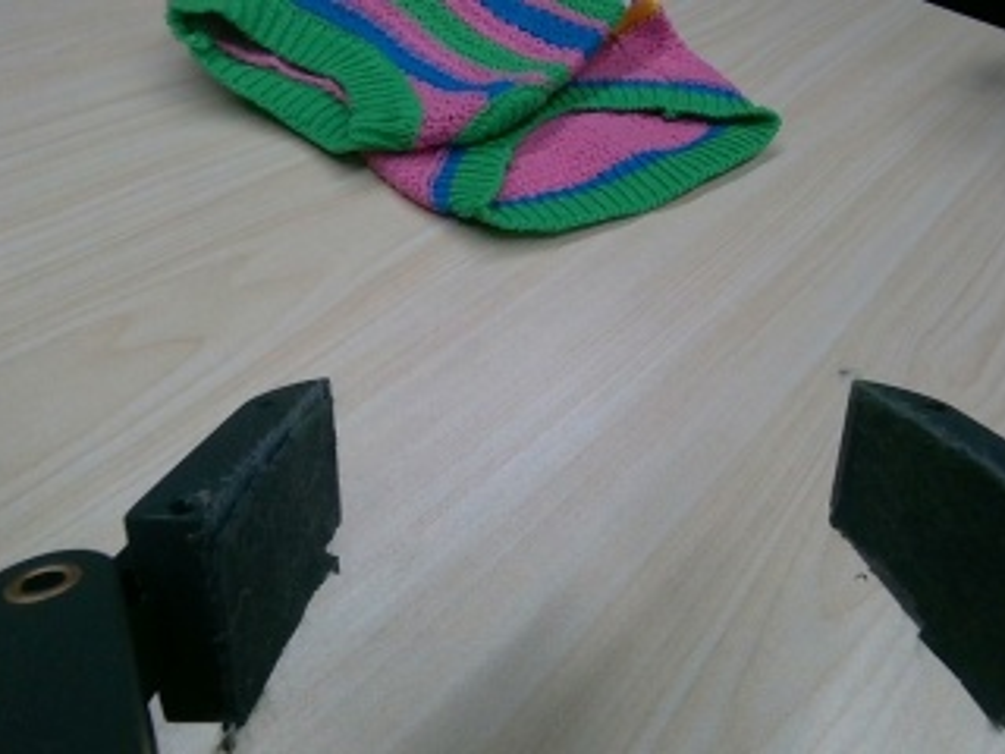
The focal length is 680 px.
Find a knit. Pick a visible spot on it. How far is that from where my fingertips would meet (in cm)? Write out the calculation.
Where the fingertips would meet: at (586, 422), depth: about 11.4 cm
Knit: at (538, 120), depth: about 26.8 cm
Ahead = object depth - fingertip depth = 26.8 - 11.4 = 15.4 cm
Right of the fingertips: about -0.5 cm
Down from the fingertips: about -10.9 cm
Straight-line distance = sqrt(ahead^2 + right^2 + down^2) = sqrt(15.4^2 + (-0.5)^2 + (-10.9)^2) = 18.9 cm
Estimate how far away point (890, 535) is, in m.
0.087
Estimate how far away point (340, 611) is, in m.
0.147
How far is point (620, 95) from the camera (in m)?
0.286
